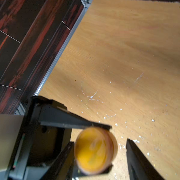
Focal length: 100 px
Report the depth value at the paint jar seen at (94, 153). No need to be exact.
About 8 cm.

